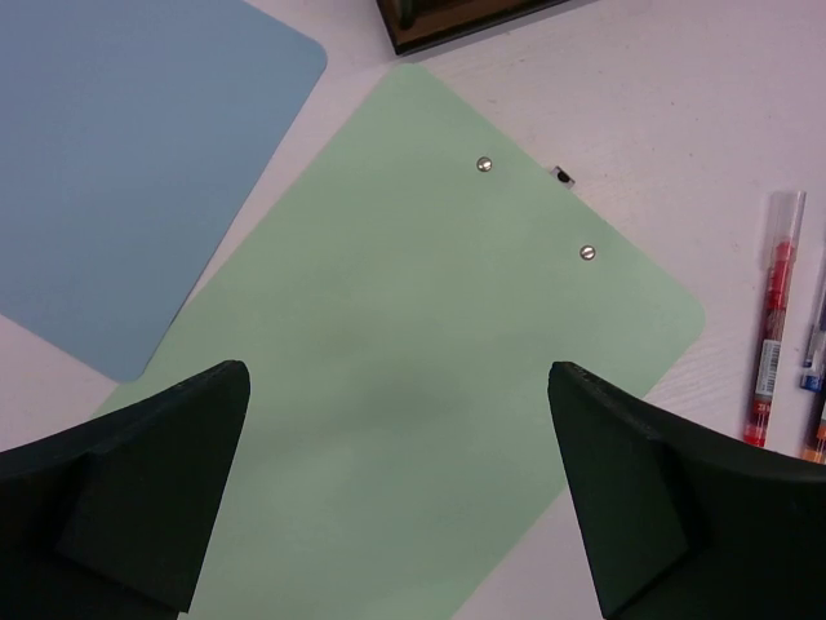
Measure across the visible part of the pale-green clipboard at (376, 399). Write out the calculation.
True size ≈ 21.8 cm
Edges: (223, 266), (526, 530)
Apparent size = √((526 - 223)² + (530 - 266)²) = 402 px
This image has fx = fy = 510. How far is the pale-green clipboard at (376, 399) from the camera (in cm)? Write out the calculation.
Distance from the camera = focal length × true size / apparent size = 510 × 21.8 / 402 = 27.7 cm
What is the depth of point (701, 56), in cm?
28.2
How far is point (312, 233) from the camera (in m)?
0.276
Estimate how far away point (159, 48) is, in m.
0.279
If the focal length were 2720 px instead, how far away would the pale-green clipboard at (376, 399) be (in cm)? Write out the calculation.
Distance from the camera = focal length × true size / apparent size = 2720 × 21.8 / 402 = 147.5 cm
